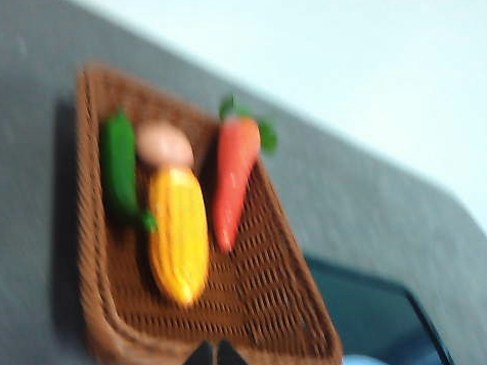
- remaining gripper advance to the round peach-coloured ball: 12.6 inches
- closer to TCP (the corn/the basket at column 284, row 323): the corn
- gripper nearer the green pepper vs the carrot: the green pepper
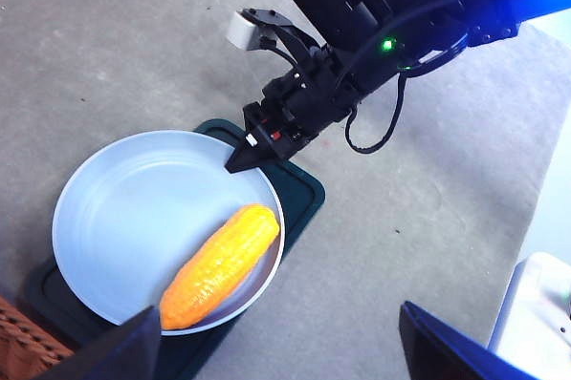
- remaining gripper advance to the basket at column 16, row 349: 5.6 inches
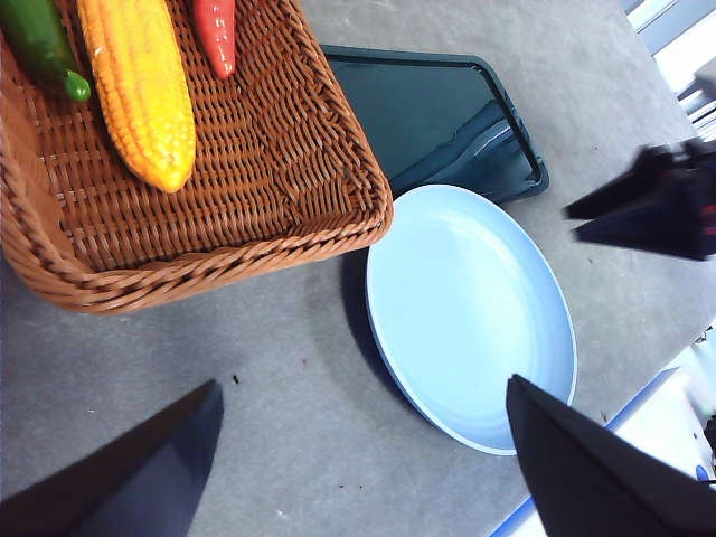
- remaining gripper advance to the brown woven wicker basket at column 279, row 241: 5.4 inches
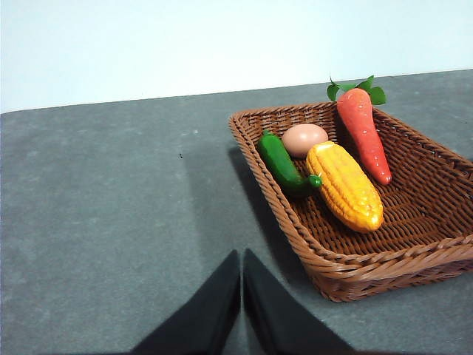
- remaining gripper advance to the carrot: 11.4 inches
